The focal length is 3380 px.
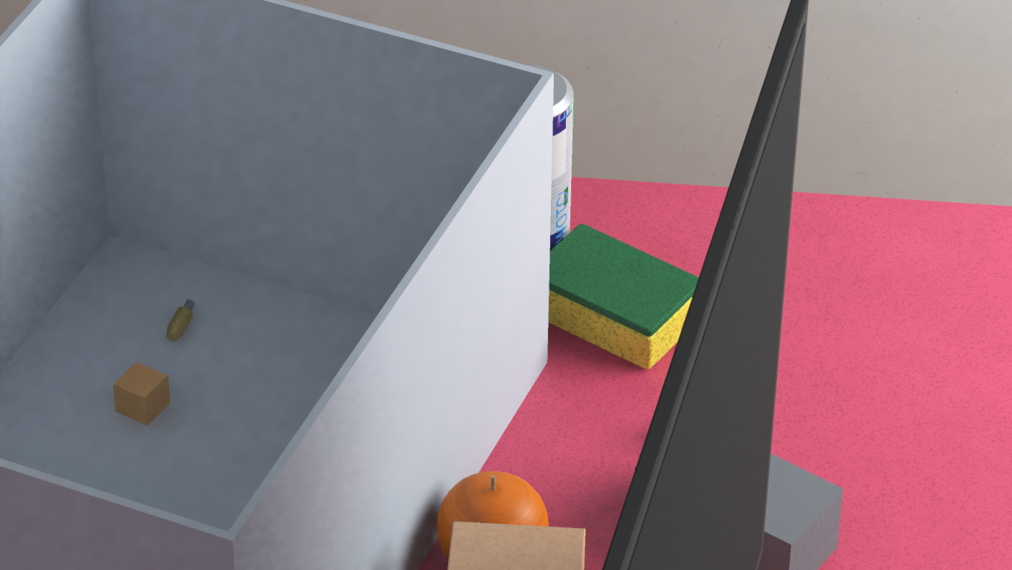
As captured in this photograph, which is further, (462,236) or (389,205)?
(389,205)

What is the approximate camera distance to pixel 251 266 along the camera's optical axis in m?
2.087

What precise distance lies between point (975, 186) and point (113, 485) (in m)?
0.794

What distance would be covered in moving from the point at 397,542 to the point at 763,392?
273 mm

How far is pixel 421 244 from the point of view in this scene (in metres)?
2.015

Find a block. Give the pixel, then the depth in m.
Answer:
(142,393), 1.979 m

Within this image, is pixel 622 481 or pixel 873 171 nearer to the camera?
pixel 622 481

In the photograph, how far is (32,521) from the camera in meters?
1.672

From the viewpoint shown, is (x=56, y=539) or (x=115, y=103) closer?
(x=56, y=539)

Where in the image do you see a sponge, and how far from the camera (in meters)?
(617,296), 2.036 meters

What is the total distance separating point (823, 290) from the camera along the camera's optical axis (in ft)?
6.865

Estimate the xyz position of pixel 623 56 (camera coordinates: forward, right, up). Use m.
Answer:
(2.427, 0.084, 0.164)

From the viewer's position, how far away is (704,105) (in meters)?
2.449

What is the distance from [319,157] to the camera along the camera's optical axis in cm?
200.5

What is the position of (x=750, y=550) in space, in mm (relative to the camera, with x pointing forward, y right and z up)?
(1755, 127, -138)

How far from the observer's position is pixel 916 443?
1.990 meters

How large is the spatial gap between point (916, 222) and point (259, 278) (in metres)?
0.417

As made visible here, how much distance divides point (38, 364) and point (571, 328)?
32.2 cm

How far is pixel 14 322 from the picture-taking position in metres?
2.025
